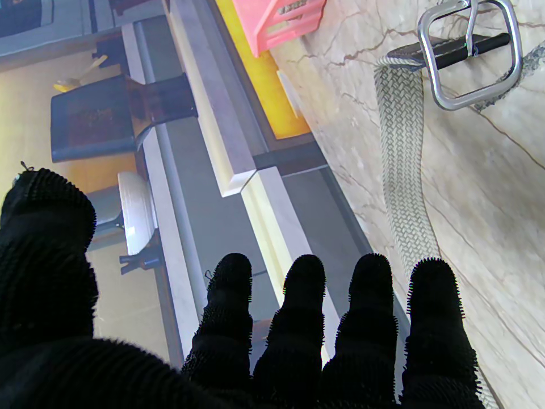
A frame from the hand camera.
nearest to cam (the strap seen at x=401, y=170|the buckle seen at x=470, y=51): The buckle
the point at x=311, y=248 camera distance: 449 mm
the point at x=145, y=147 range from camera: 535 mm
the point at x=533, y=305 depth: 179 mm
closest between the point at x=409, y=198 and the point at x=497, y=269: The point at x=497, y=269
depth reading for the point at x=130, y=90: 605 mm
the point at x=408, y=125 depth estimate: 227 mm
